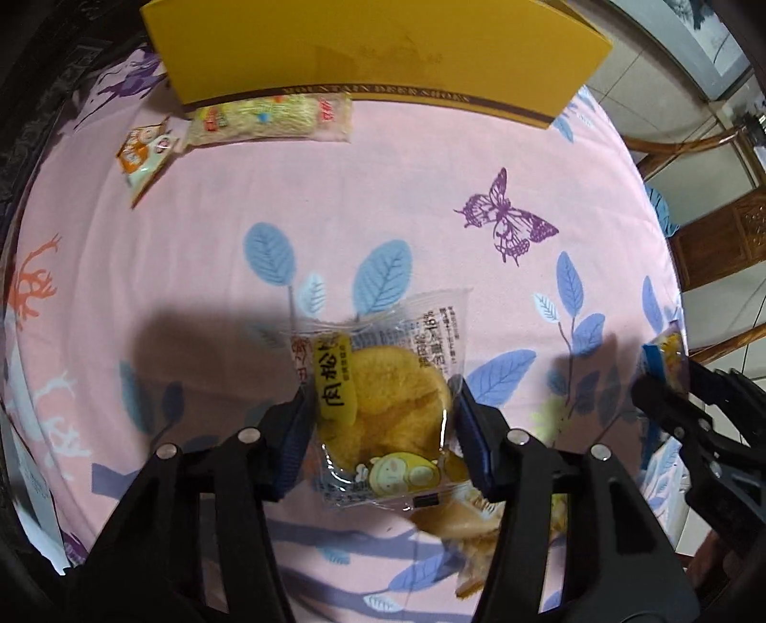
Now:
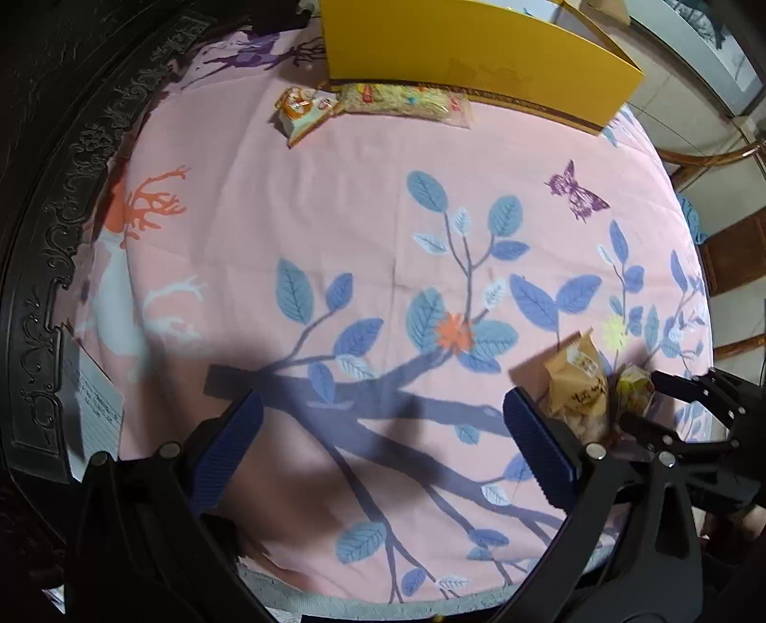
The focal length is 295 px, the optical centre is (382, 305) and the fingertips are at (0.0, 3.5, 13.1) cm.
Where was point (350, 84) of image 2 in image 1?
[200, 108]
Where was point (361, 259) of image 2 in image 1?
[188, 363]
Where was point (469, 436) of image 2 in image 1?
[338, 558]
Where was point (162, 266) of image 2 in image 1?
[42, 360]
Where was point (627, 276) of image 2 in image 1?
[577, 335]
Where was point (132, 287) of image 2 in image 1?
[26, 381]
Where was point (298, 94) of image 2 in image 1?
[136, 138]
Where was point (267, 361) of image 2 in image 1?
[130, 469]
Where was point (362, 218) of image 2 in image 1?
[188, 304]
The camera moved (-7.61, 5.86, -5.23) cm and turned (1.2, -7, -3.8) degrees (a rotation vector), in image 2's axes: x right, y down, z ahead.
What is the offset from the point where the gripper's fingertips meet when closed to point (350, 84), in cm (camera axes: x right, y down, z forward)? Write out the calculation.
Match in image 1: (200, 108)
Lens distortion: too large to triangulate
Depth by eye ≈ 22.0 cm
Right of the camera ≈ -3.1 cm
Down from the camera ≈ -20.9 cm
Offset = (right, down, depth) - fingertips = (-3.1, -20.9, 22.0) - (0.0, 3.5, 13.1) = (-3.1, -24.4, 8.9) cm
If I closed now, would that point be between the fingertips? no
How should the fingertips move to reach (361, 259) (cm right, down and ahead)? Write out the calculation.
Match in image 1: (188, 363)
Lens distortion: too large to triangulate
Depth by eye ≈ 19.7 cm
Right of the camera = (x - centre x) * depth / focal length = (361 - 382) * 19.7 / 295 = -1.4 cm
Down from the camera = (y - centre y) * depth / focal length = (259 - 305) * 19.7 / 295 = -3.1 cm
Offset = (right, down, depth) - fingertips = (-1.4, -3.1, 19.7) - (0.0, 3.5, 13.1) = (-1.4, -6.6, 6.6) cm
If I closed now, would that point be between the fingertips? no
